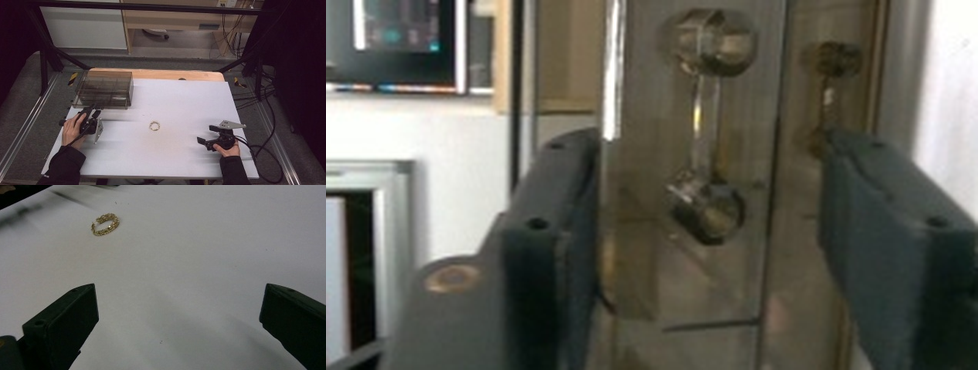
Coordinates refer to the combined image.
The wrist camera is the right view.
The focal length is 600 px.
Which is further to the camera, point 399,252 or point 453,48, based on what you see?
point 453,48

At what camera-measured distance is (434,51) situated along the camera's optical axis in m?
1.607

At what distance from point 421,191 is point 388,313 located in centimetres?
28.7

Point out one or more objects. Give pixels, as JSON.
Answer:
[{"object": "clear bar handle", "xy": [701, 123]}]

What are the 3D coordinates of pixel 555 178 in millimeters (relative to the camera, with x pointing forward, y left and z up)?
(86, 14, 1)

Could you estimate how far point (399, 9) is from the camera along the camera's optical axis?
61.70 inches

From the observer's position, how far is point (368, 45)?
1.585 metres

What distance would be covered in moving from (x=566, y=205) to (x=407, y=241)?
133.8 cm

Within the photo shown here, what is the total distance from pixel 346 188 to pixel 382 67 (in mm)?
487

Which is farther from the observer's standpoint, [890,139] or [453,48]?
[453,48]

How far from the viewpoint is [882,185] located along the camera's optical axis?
0.085m

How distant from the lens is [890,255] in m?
0.080

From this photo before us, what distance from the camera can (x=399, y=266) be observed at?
1.318 metres

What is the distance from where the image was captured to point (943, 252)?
0.236 feet

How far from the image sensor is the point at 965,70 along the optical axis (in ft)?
0.488

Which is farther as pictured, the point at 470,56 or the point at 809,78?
the point at 470,56

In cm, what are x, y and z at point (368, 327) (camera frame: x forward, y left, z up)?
(134.3, 63.2, -31.4)

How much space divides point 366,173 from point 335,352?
41.8 centimetres
